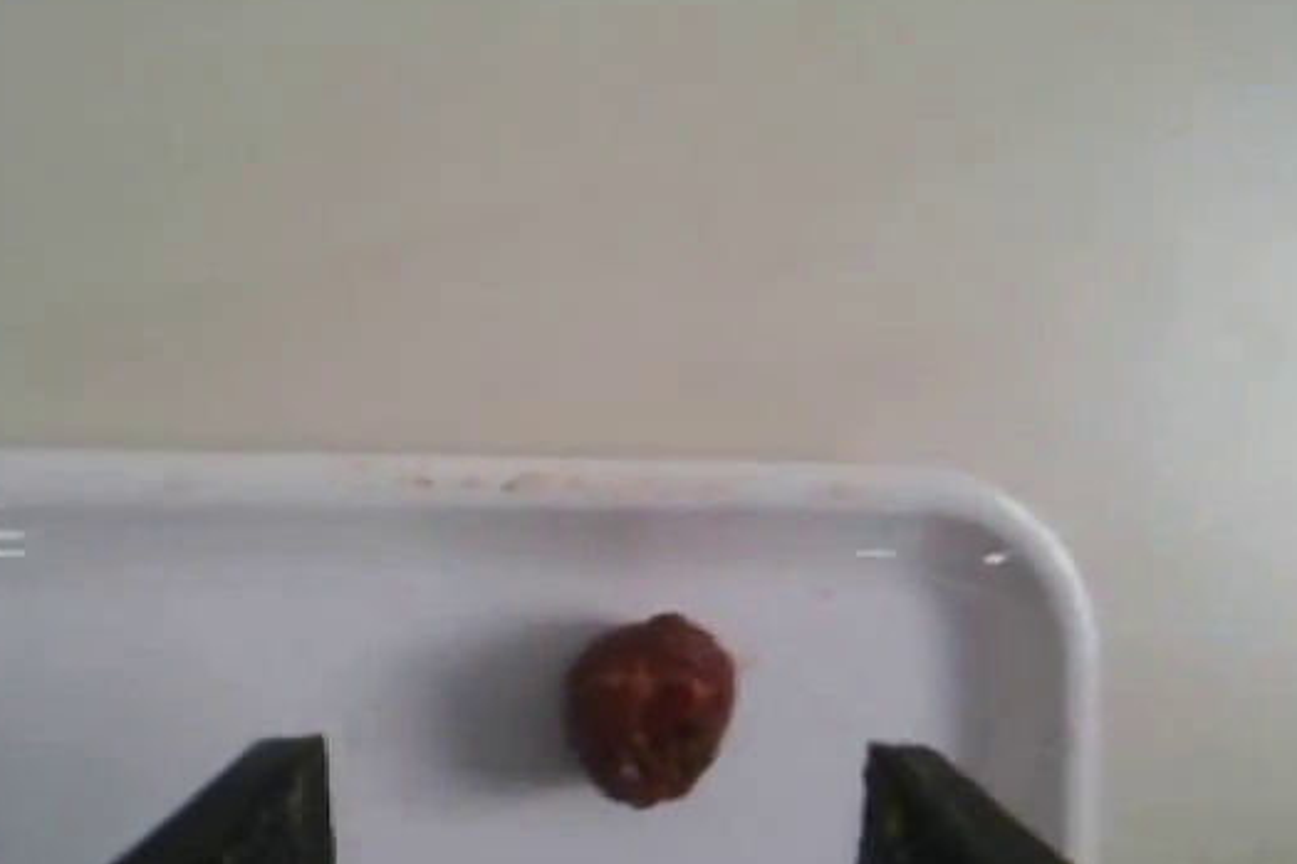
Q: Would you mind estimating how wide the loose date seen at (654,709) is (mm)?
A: Maybe 26 mm.
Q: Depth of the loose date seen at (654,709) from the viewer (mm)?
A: Its depth is about 163 mm.
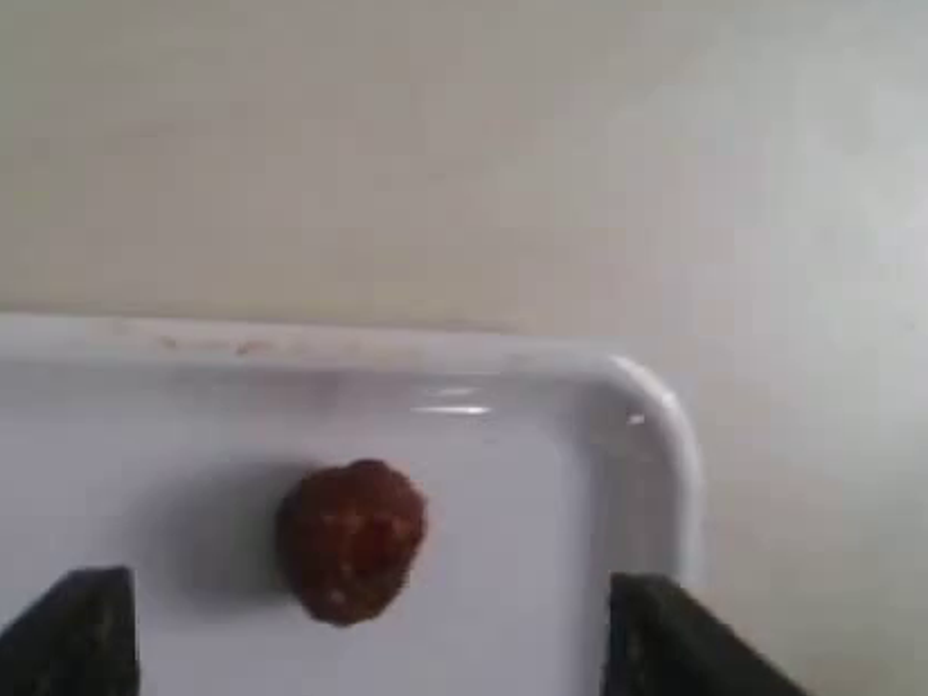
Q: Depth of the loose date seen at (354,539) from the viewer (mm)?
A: Its depth is about 172 mm.
